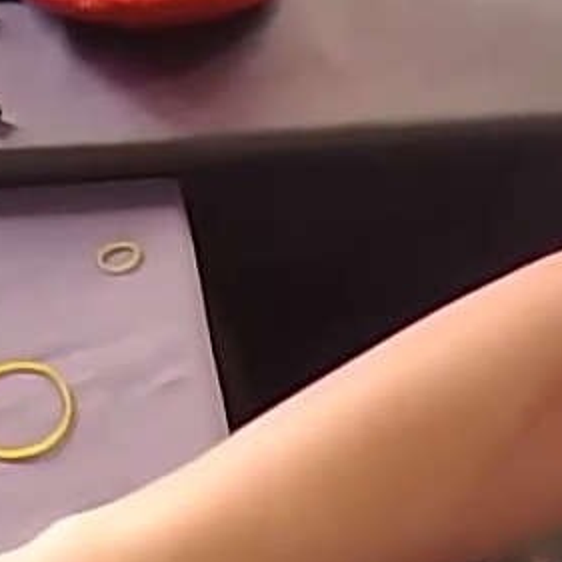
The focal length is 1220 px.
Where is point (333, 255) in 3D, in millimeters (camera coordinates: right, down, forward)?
(27, -14, 635)

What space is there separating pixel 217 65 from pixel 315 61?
55 millimetres

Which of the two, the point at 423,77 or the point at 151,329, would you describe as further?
the point at 423,77

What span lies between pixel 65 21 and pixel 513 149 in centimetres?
24.8

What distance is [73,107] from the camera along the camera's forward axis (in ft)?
2.00

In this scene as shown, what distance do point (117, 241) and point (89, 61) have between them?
131 mm

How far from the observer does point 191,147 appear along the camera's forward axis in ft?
1.97

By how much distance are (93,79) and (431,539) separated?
0.35 meters

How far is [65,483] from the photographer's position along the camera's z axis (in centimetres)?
46.5

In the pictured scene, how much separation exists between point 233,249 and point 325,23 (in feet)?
0.51

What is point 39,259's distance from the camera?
0.55 meters

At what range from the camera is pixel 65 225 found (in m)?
0.57

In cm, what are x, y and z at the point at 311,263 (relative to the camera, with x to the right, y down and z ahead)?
(1.6, -0.9, 63.6)

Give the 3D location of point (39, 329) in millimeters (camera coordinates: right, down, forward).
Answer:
(-103, 20, 518)

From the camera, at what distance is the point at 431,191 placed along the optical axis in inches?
24.80

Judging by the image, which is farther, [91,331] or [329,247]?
[329,247]

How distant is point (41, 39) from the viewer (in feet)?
2.17

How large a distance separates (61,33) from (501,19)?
0.25 metres

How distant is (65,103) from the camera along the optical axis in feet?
2.01

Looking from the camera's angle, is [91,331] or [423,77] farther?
[423,77]

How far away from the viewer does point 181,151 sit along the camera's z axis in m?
0.60
